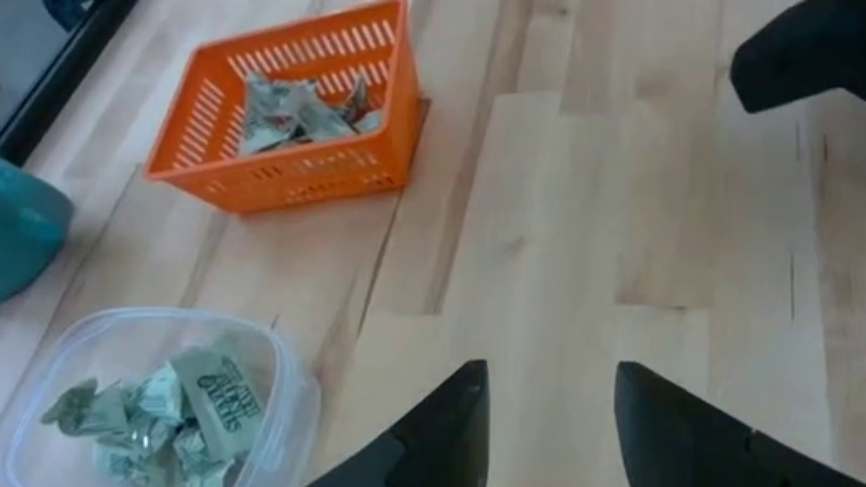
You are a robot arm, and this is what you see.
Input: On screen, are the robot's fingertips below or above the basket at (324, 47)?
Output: In the frame, the robot's fingertips are below the basket at (324, 47).
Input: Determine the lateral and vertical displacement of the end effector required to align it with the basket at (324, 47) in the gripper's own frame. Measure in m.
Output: The alignment correction needed for the basket at (324, 47) in the tool frame is 0.128 metres to the left and 0.086 metres up.
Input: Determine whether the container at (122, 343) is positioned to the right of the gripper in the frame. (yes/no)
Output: No.
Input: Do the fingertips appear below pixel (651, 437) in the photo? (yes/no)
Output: No.
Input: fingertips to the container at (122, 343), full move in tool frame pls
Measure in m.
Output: The hand-frame displacement from the fingertips to the container at (122, 343) is 0.245 metres to the left, 0.086 metres down and 0.198 metres forward.
